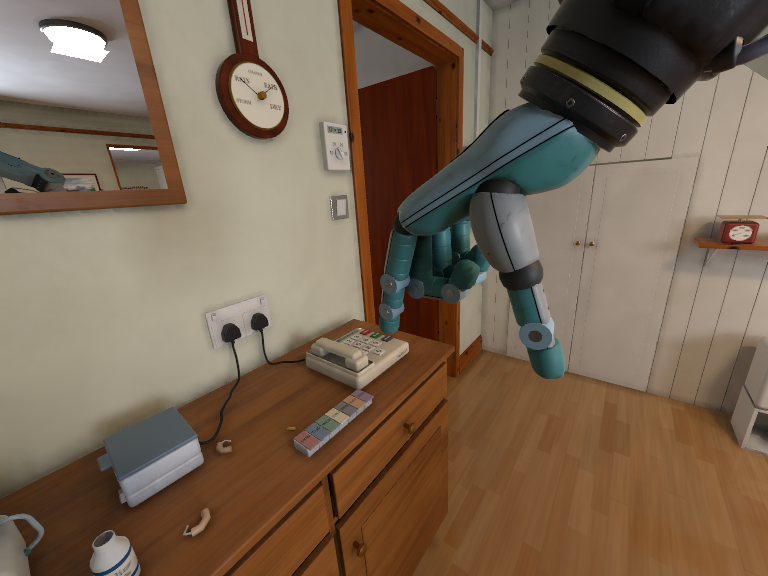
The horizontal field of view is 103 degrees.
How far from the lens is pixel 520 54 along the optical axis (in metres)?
1.90

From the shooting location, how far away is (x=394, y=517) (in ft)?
2.72

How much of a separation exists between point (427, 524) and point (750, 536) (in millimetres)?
1274

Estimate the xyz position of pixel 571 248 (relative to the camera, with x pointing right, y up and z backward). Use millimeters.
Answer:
(1222, 257, -1999)

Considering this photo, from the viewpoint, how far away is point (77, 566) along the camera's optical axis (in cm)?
44.3

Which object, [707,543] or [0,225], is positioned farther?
[707,543]

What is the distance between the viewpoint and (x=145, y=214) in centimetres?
68.5

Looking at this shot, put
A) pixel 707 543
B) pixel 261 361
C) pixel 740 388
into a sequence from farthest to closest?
pixel 740 388 > pixel 707 543 > pixel 261 361

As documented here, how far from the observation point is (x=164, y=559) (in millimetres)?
445

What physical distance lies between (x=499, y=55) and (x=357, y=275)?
181.4cm

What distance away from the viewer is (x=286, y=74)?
904mm

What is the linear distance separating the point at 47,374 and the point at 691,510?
218.4cm

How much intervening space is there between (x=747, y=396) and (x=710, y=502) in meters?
0.65

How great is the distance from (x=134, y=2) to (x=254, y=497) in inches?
38.22

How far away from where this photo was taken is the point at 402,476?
32.77 inches

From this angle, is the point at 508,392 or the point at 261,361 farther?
the point at 508,392

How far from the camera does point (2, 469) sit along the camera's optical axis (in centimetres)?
56.9

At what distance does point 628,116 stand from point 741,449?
93.21 inches

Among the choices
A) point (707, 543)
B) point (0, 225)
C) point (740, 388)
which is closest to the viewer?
point (0, 225)

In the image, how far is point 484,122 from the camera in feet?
6.79

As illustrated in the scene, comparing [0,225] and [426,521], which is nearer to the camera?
[0,225]

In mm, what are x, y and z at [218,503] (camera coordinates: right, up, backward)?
(-282, -367, -523)

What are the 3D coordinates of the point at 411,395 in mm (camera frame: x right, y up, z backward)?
(75, -292, -832)
